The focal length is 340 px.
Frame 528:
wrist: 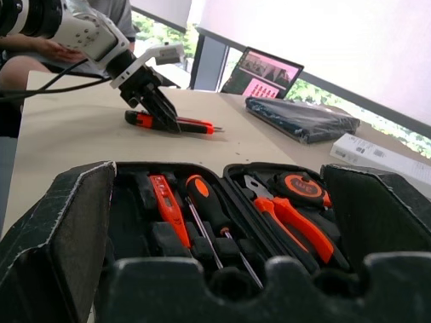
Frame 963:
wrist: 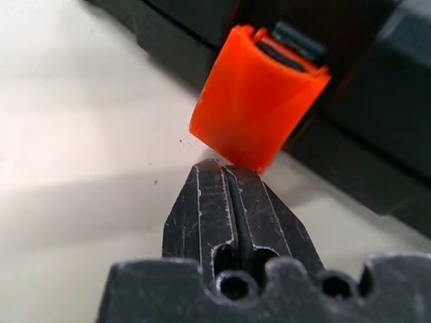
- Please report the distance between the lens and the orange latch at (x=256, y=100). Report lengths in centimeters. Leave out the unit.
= 8.4
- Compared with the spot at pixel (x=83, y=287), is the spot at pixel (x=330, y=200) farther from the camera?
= yes
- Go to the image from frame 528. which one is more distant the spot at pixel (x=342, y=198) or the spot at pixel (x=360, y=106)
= spot at pixel (x=360, y=106)
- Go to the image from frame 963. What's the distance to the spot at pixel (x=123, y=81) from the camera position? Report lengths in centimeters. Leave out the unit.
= 12.8
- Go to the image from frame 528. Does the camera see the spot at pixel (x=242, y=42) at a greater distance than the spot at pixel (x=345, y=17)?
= yes
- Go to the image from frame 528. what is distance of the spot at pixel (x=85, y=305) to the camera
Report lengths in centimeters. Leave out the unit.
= 6.9
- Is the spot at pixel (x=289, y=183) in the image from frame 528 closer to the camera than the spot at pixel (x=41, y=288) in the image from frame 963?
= no
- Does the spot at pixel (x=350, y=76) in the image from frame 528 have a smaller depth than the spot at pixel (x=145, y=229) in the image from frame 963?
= no
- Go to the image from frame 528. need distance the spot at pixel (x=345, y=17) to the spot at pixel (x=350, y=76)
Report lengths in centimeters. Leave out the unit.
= 17.8
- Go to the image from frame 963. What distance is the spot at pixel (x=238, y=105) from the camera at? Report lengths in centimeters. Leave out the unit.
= 8.6
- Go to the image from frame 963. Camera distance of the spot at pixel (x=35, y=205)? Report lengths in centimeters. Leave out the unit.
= 9.8
